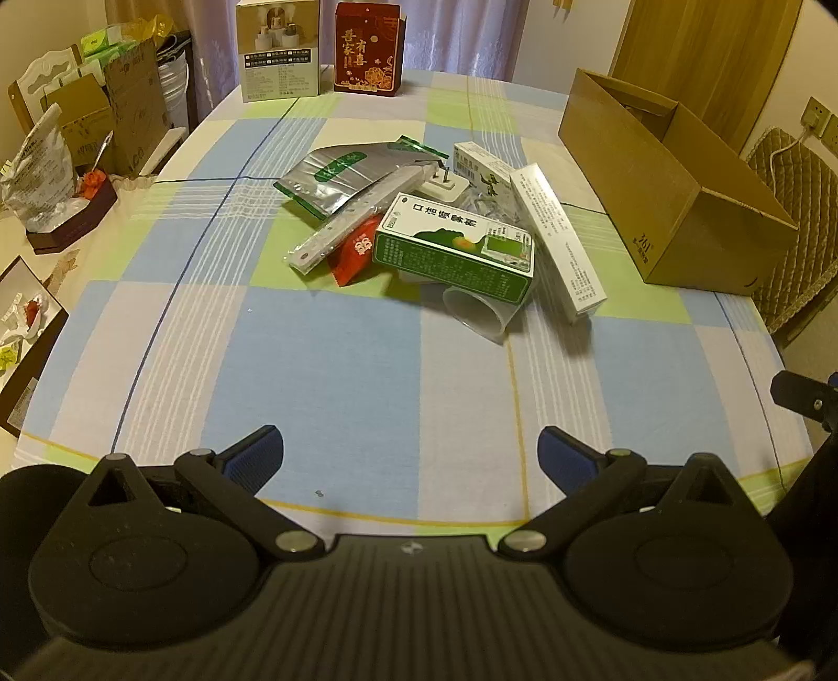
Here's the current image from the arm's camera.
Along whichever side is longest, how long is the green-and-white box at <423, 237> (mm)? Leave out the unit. 111
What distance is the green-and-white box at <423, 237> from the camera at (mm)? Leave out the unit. 263
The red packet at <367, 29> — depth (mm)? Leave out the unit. 468
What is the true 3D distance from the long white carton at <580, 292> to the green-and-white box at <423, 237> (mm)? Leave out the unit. 116
